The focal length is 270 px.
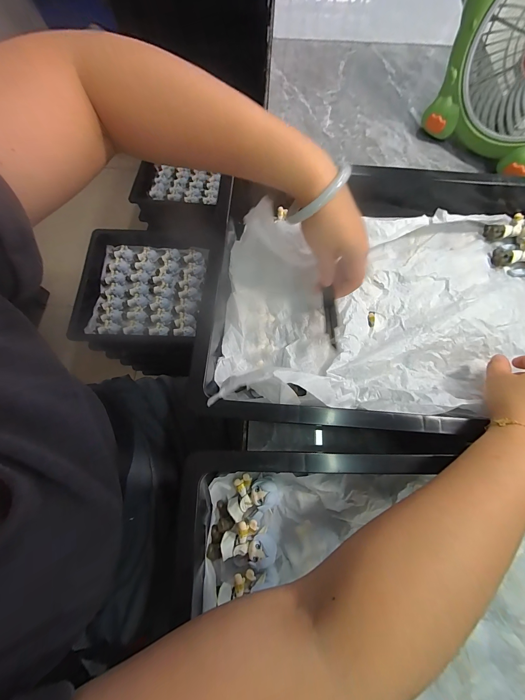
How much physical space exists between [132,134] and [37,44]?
0.07 m

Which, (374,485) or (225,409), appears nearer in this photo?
(225,409)

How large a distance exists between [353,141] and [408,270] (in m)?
0.28

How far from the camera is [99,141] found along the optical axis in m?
0.21

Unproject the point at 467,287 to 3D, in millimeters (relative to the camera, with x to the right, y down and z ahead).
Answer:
(254, -77, 336)

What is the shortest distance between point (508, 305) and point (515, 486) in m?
0.24

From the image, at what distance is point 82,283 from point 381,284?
0.73 meters

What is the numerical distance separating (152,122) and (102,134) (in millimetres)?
42

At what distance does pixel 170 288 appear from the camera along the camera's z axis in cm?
72.5

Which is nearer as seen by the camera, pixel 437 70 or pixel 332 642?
pixel 332 642

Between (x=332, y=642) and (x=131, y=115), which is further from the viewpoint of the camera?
(x=131, y=115)

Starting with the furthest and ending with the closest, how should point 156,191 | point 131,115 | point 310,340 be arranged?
point 156,191, point 310,340, point 131,115

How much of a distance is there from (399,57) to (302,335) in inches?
24.46

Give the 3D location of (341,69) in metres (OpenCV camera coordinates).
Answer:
(0.148, -0.528, 0.512)

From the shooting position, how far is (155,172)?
1079mm

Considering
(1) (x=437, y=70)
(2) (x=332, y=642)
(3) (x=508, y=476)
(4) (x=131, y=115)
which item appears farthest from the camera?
(1) (x=437, y=70)

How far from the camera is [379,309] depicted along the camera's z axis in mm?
335

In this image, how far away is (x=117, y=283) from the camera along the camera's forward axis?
2.355 feet

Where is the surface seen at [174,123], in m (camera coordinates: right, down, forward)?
(-0.071, -0.182, 0.219)

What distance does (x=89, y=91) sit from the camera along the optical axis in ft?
0.65

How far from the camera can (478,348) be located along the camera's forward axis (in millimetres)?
309

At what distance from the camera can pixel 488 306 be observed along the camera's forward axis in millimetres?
311

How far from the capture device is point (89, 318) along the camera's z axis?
0.69 metres
